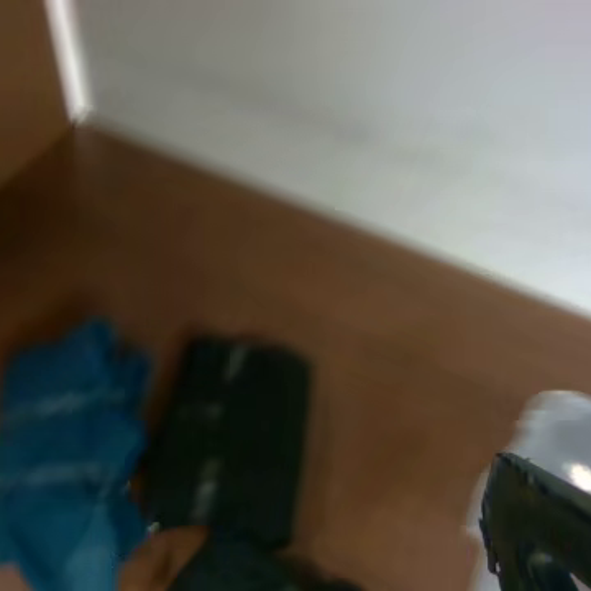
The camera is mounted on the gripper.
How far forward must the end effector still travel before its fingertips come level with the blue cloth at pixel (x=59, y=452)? 26.9 centimetres
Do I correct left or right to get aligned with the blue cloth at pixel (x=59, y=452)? left
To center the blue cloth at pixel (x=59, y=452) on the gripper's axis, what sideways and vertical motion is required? 14.3 centimetres left and 23.8 centimetres down
